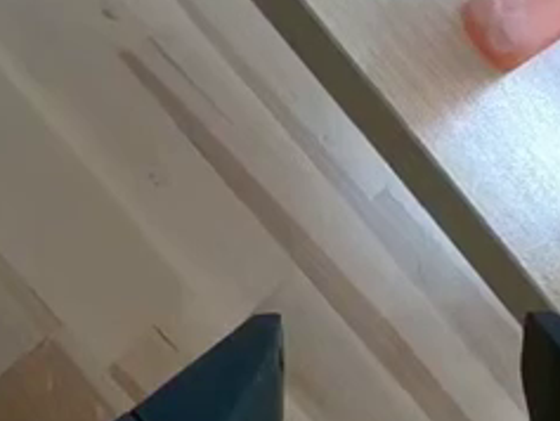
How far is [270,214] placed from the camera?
32.8cm

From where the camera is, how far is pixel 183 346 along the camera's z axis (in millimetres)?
283

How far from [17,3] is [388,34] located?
0.180 m

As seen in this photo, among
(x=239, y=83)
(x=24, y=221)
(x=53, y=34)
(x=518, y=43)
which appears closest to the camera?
(x=518, y=43)

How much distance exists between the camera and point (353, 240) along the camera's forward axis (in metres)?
0.346

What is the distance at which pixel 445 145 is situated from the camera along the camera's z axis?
17.5cm

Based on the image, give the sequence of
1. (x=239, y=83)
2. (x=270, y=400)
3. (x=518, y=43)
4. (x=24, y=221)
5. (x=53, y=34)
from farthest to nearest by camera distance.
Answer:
(x=239, y=83), (x=53, y=34), (x=24, y=221), (x=518, y=43), (x=270, y=400)

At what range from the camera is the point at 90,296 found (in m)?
0.273

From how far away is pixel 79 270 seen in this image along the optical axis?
274mm

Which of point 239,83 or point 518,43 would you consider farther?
point 239,83

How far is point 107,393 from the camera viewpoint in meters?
0.263

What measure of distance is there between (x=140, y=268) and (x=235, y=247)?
0.042 meters

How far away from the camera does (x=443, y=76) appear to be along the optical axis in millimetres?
184

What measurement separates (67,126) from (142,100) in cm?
3.5

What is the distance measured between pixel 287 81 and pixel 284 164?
4.5cm

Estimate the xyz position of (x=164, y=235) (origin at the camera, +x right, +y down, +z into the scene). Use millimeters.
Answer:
(-44, 10, 297)

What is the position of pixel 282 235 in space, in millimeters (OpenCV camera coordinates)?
(2, 11, 326)

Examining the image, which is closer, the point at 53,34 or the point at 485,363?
the point at 53,34

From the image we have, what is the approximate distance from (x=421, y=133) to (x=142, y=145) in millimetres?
160

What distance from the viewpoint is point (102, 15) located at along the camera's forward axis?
0.321m

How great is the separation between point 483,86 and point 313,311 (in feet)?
0.499

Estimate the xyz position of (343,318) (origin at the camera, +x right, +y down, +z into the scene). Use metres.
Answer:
(0.028, 0.046, 0.326)

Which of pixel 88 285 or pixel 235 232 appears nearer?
pixel 88 285
